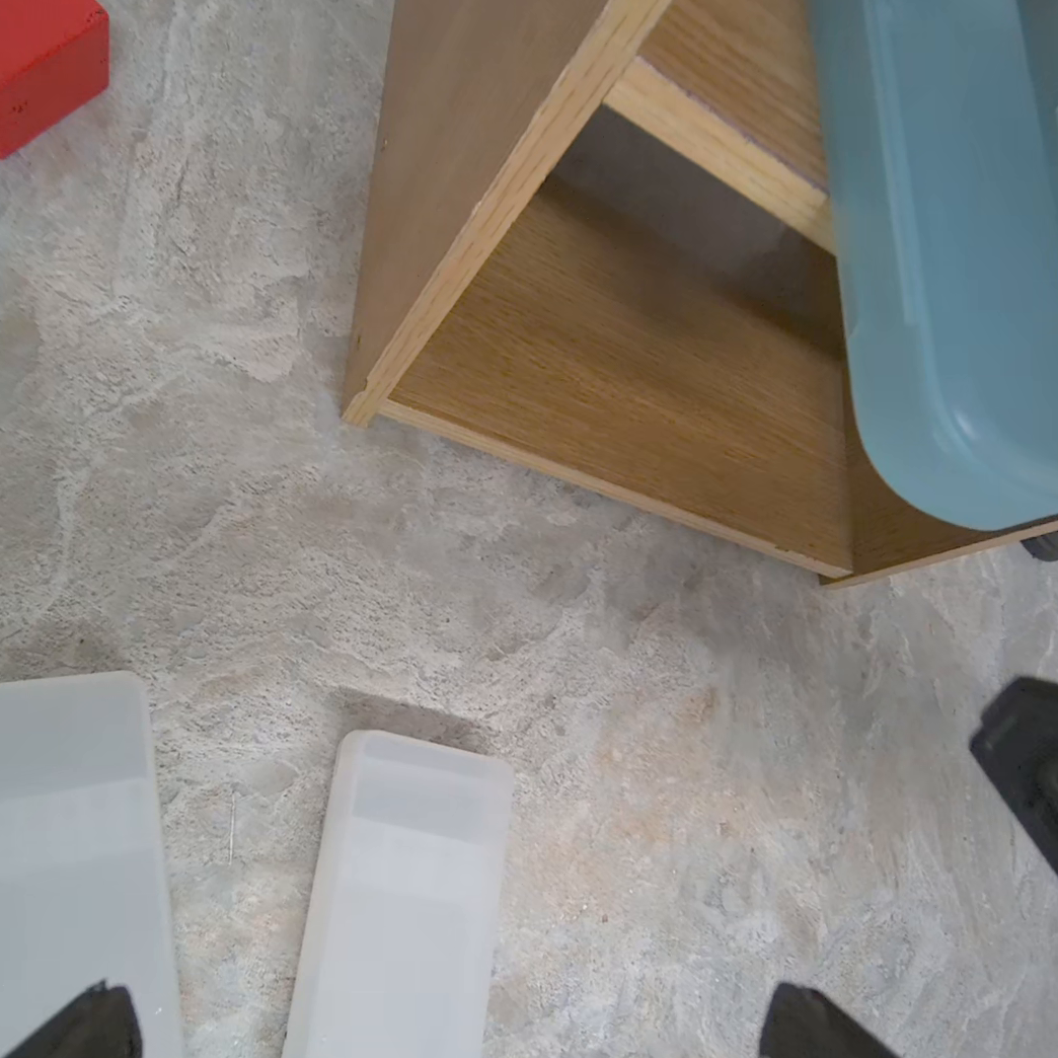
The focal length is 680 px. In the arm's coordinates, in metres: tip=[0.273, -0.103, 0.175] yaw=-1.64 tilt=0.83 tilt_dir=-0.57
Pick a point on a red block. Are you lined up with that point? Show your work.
Red block: at (11, 45)
Spot straight below the gripper: (235, 883)
Error right in the picture ~ -0.096 m
Error up in the picture ~ 0.254 m
Picture right, in the arm's axes = (cos(yaw), sin(yaw)) = (cos(-1.64), sin(-1.64)) = (-0.069, -0.998)
Picture up, in the arm's axes = (-sin(yaw), cos(yaw)) = (0.998, -0.069)
Move = error right * picture right + error up * picture up = -0.096 * (-0.069, -0.998) + 0.254 * (0.998, -0.069) = (0.260, 0.078) m
New position = tip + move = (0.273, -0.103) + (0.260, 0.078) = (0.533, -0.025) m
Length of the move = sqrt(0.260**2 + 0.078**2) = 0.271 m
Lined up (within 0.02 m)? 0.271 >= 0.02, so no
